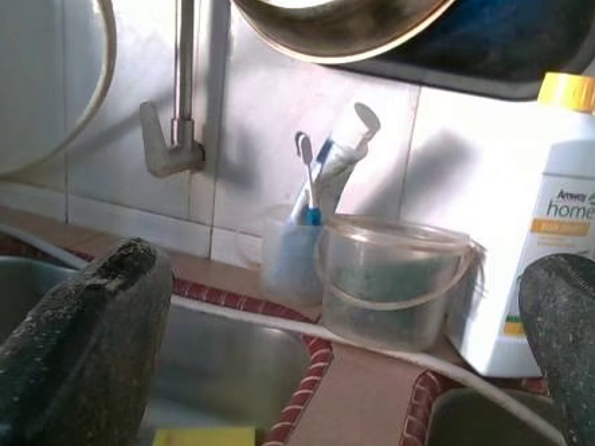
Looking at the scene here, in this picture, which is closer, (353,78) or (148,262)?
(148,262)

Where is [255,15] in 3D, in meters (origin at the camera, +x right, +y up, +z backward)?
(-0.034, 0.174, -0.458)

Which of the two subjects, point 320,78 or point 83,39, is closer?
point 320,78

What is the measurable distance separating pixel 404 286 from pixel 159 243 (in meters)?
0.31

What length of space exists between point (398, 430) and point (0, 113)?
558 mm

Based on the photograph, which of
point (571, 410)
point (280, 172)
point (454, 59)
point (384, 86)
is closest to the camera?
point (571, 410)

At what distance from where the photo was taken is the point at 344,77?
49.3 cm

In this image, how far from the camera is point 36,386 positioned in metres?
0.06

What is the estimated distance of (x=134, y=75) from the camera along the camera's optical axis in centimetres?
56.0

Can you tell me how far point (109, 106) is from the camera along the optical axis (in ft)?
1.90

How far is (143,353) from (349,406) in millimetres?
301

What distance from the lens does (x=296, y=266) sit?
0.48 m

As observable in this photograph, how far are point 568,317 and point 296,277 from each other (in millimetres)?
401

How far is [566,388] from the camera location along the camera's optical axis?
85 mm

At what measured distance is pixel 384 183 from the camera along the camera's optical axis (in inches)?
19.82

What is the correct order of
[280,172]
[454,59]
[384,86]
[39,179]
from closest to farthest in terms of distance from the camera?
1. [454,59]
2. [384,86]
3. [280,172]
4. [39,179]

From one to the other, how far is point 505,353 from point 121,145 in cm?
43.1

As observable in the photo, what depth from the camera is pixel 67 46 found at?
1.893 feet

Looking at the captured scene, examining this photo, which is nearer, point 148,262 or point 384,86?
point 148,262

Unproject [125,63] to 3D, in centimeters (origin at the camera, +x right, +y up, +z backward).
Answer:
(-17.6, 16.3, -56.0)

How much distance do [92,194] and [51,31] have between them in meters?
0.18

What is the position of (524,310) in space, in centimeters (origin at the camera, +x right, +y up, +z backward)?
(4.3, -1.6, -10.0)

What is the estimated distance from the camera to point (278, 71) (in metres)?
0.51
